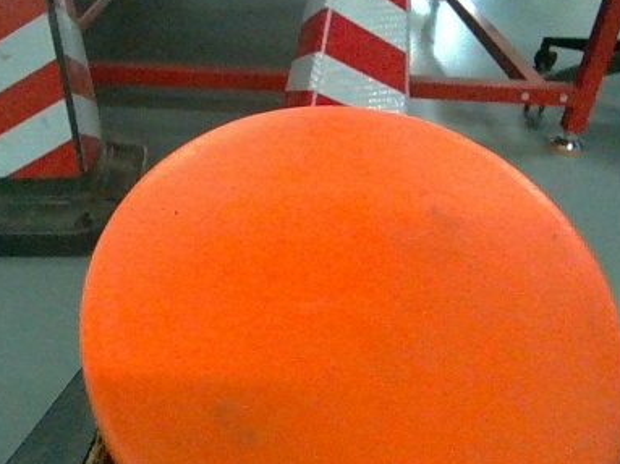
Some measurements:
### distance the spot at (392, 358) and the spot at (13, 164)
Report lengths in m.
About 1.065 m

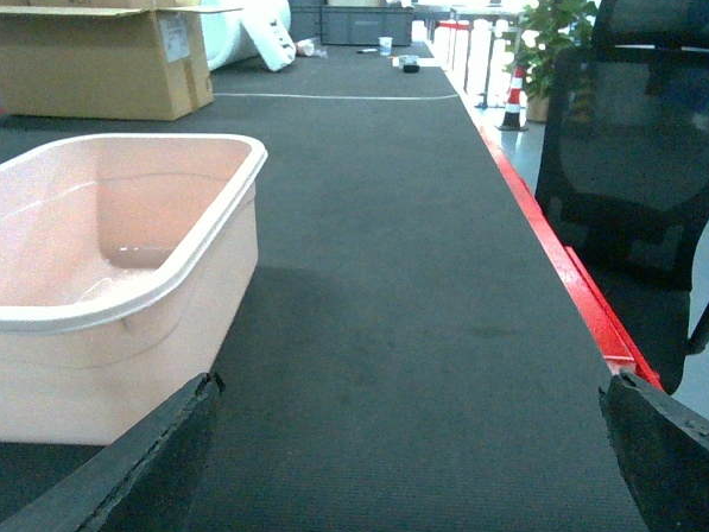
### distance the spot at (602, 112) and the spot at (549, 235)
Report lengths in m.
About 0.773 m

